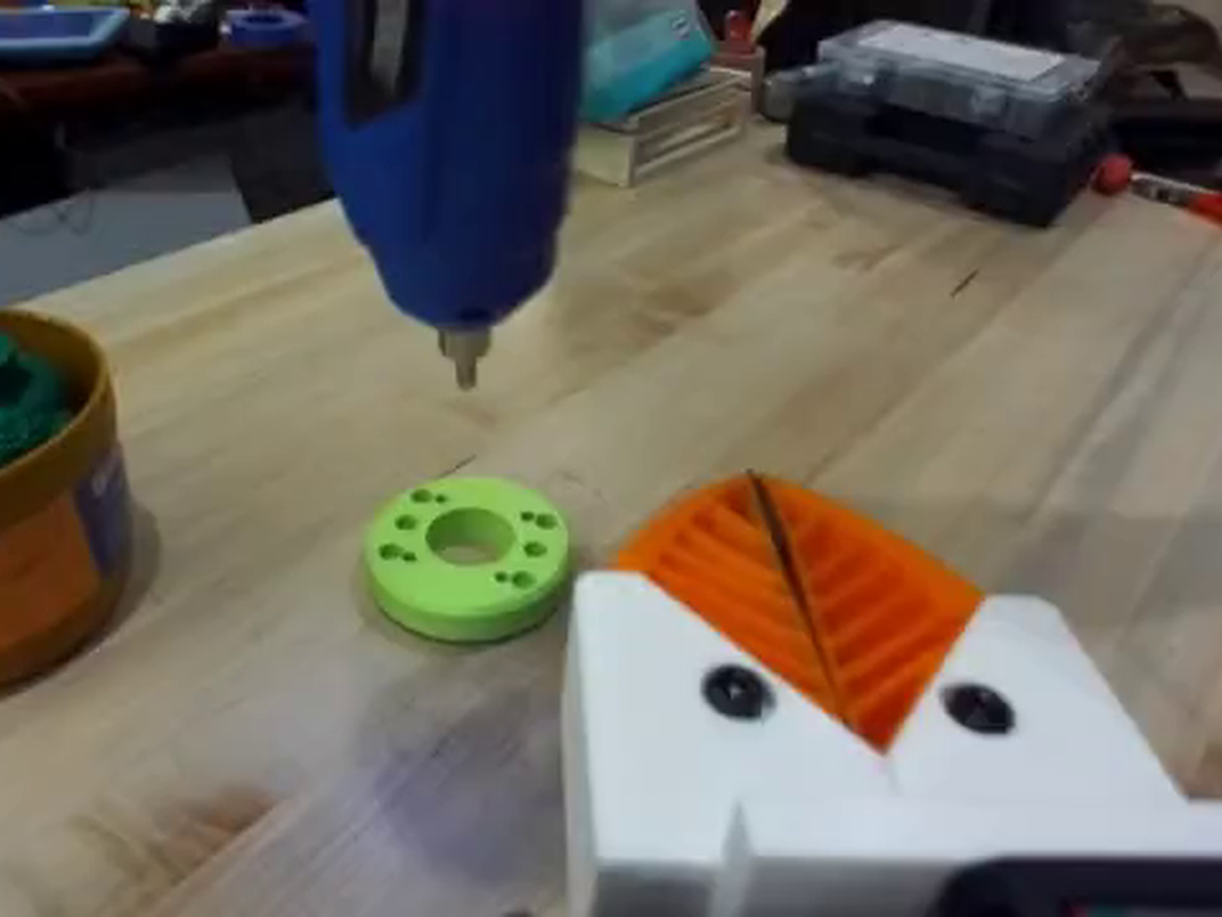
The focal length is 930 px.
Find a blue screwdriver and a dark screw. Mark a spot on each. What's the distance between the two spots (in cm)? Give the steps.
Blue screwdriver: pixel (449, 75), depth ≈ 14.5 cm
Dark screw: pixel (737, 696), depth ≈ 14.5 cm
Gap across the image ≈ 10.7 cm
Depth gap = 14.5 - 14.5 = 0.0 cm
Distance = sqrt(gap across the image^2 + depth gap^2) = sqrt(10.7^2 + 0.0^2) = 10.7 cm
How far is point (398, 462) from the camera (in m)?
0.472
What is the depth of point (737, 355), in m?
0.567
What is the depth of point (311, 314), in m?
0.592
